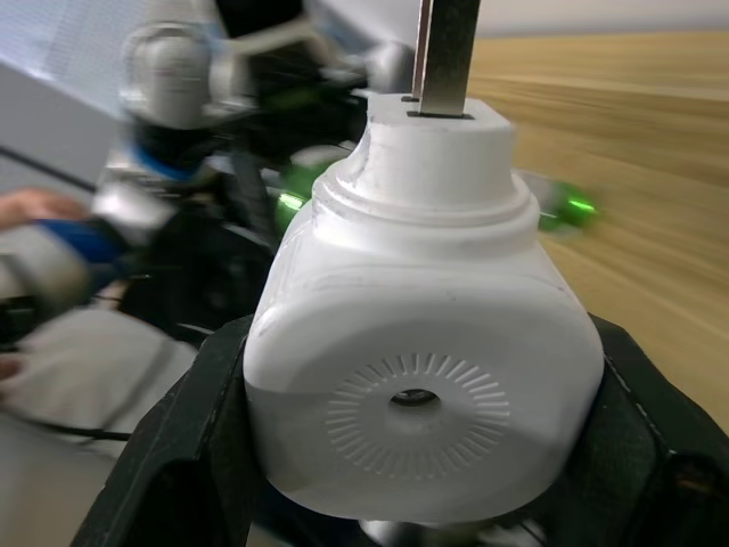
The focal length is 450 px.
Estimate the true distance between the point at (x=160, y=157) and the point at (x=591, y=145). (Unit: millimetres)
340 millimetres
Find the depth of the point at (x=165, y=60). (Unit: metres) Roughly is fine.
0.25 metres
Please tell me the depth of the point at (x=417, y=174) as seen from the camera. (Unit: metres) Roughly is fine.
0.06 metres
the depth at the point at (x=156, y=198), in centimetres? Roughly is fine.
33 centimetres
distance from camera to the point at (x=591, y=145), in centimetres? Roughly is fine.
37 centimetres
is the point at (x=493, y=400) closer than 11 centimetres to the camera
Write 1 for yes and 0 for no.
1
